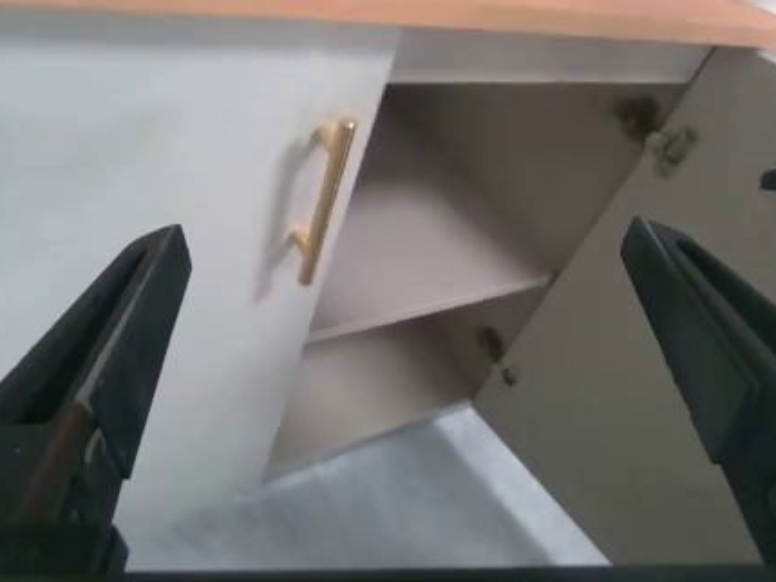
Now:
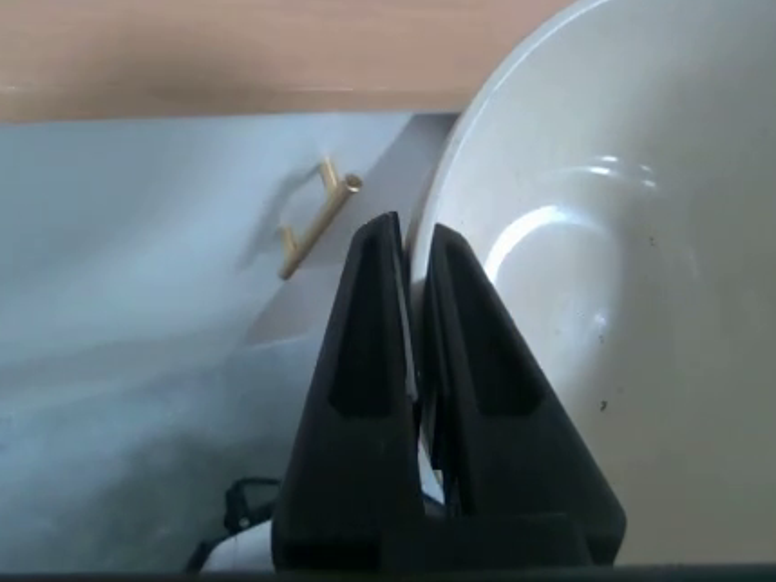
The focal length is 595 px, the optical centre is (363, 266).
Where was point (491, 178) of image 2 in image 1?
out of view
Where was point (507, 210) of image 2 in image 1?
out of view
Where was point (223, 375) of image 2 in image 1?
[264, 510]
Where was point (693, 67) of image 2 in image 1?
out of view
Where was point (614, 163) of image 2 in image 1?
out of view
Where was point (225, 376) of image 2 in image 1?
[266, 512]
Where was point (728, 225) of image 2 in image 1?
out of view
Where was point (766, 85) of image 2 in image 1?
out of view
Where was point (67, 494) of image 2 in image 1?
out of view
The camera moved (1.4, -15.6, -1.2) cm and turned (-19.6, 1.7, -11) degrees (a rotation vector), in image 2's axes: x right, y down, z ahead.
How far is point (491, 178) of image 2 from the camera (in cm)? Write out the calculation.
Same point in image 1: out of view, so can't triangulate
Depth by eye: about 15.5 cm
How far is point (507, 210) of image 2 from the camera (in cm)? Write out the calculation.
Same point in image 1: out of view, so can't triangulate
Depth by eye: about 16.8 cm
